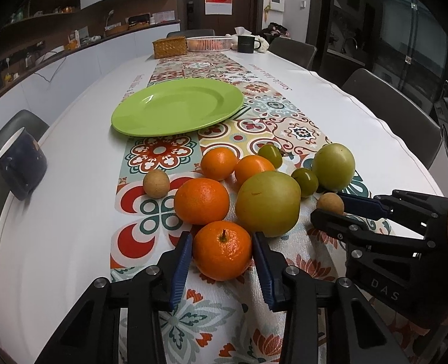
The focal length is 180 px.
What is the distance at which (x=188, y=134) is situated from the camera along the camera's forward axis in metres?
0.234

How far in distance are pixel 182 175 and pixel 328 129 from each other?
0.249 metres

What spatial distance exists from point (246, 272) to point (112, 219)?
129 millimetres

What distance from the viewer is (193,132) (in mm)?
237

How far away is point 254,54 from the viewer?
0.732 meters

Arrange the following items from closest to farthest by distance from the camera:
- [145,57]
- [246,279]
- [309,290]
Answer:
[309,290]
[246,279]
[145,57]

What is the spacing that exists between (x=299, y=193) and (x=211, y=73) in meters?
0.442

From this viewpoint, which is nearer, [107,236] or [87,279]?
[87,279]

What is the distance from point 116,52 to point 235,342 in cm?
215.8

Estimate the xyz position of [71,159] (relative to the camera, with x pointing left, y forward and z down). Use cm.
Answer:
(23.6, 20.9, -3.8)

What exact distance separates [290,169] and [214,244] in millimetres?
132

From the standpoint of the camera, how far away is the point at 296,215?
121 millimetres

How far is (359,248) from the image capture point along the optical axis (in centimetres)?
8.3

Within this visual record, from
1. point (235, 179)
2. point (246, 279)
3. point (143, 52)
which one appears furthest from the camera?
point (143, 52)

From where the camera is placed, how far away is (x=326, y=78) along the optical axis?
64.28 inches

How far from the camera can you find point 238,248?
104mm

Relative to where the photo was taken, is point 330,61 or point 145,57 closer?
point 145,57

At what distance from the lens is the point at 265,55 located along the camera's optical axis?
0.727 metres

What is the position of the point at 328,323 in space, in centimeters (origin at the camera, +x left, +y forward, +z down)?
(-4.6, 5.2, 6.2)

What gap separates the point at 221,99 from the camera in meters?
0.286

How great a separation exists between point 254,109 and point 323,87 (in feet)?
1.118

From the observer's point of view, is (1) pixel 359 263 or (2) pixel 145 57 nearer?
(1) pixel 359 263

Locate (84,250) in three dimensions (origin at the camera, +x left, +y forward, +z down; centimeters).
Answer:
(13.0, 12.4, 6.2)
